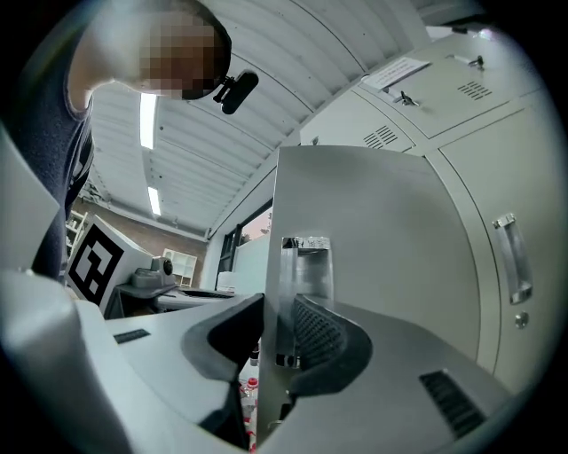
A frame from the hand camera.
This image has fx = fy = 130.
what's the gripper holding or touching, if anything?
its jaws are around or right by the metal handle on the grey cabinet door.
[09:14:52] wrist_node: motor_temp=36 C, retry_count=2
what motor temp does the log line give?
36 C
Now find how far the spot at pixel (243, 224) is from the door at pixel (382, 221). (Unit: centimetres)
Best guess: 306 cm.
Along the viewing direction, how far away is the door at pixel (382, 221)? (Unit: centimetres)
Somewhere near 11 cm.
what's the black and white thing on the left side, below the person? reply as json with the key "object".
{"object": "square black and white marker"}
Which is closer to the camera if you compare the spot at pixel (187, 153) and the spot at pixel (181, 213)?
Going with the spot at pixel (187, 153).
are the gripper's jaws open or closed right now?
at least partly open
